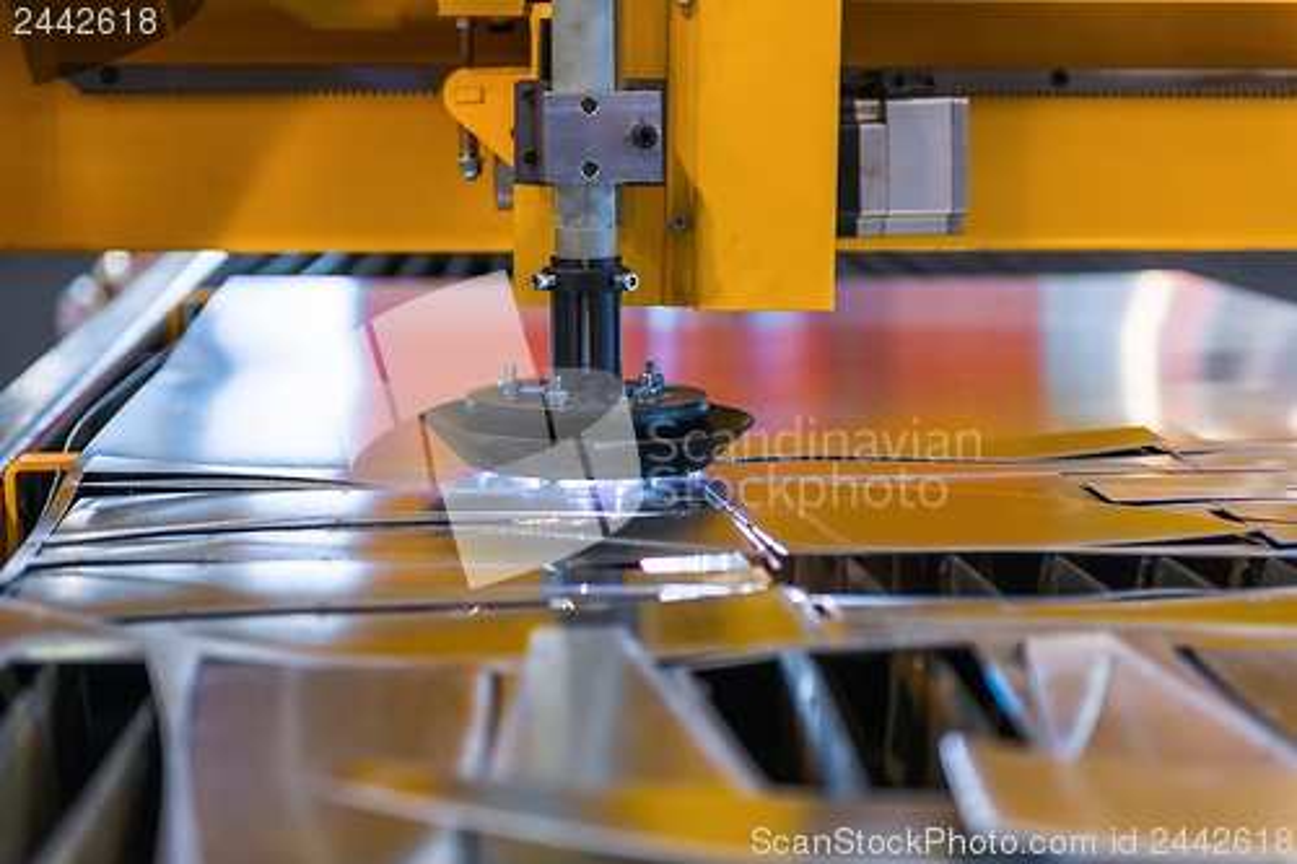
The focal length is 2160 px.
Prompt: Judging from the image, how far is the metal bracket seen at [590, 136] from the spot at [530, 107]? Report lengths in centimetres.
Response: About 7.2 cm

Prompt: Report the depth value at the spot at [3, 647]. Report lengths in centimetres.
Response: About 117.4 cm

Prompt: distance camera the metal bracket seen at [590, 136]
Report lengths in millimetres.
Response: About 1431 mm

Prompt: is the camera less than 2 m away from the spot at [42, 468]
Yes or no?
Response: Yes

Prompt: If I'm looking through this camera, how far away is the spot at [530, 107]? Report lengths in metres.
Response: About 1.482 m

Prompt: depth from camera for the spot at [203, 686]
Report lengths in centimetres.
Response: About 114.1 cm

